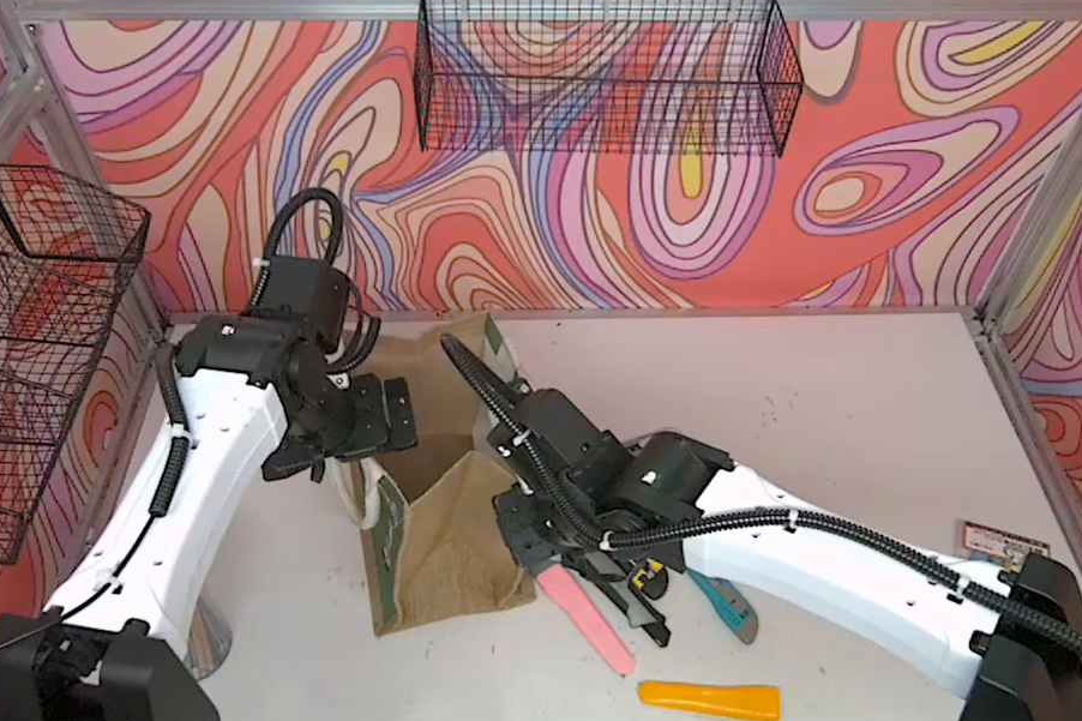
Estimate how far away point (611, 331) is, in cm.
125.4
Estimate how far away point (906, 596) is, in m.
0.490
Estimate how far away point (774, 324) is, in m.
1.241
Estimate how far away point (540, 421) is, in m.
0.603
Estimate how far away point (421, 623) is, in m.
0.926
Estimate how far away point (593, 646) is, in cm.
92.7
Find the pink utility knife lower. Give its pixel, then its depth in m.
(564, 587), 0.959 m
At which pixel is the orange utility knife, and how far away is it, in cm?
(725, 702), 87.4 cm
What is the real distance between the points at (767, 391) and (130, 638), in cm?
87.4
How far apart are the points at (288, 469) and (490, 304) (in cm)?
56.4
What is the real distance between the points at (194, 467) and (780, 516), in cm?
34.5
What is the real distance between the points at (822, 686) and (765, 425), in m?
0.336
